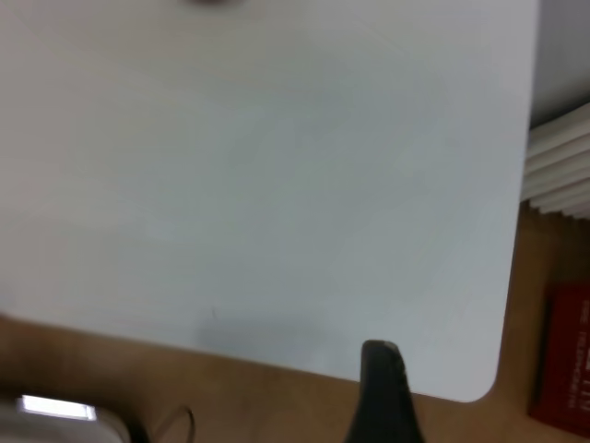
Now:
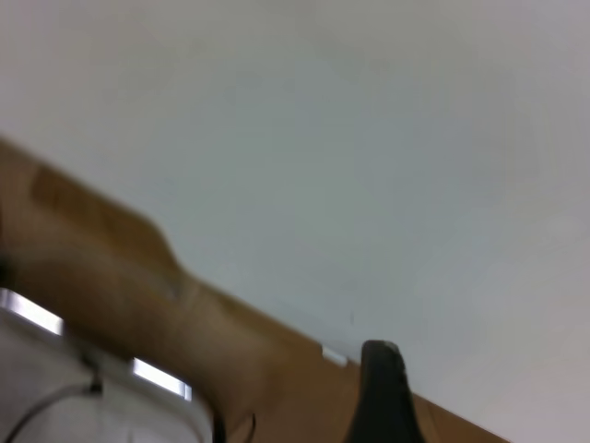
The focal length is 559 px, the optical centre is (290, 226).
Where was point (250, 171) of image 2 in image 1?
[51, 187]
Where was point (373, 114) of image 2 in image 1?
[177, 94]
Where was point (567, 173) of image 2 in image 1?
[387, 111]
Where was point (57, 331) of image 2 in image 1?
out of view
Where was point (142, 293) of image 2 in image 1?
out of view
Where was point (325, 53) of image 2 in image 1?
[105, 38]
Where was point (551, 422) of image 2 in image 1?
[429, 360]
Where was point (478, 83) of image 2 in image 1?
[279, 38]
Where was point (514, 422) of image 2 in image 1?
hidden
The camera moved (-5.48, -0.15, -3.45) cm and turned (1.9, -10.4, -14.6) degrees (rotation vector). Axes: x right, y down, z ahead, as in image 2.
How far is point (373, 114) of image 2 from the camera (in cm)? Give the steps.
In image 1: (177, 94)
Lens distortion: small
With the camera's turn undone = (177, 94) rotated by (-1.9, 10.4, 14.6) degrees = (313, 104)
Parallax in x = 313 - 373 = -60 px
Pixels from centre = 313 - 290 = 23 px
Depth = (focal length · move right - pixels from centre · move ahead) / parallax = (559 · (-5.48) - 23 · (-3.45)) / (-60) = (-3063.32 - (-79.35)) / (-60) = -2983.97 / (-60) = 49.7 cm
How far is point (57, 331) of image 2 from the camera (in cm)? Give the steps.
In image 1: out of view, so can't triangulate
Depth ≈ 45.7 cm
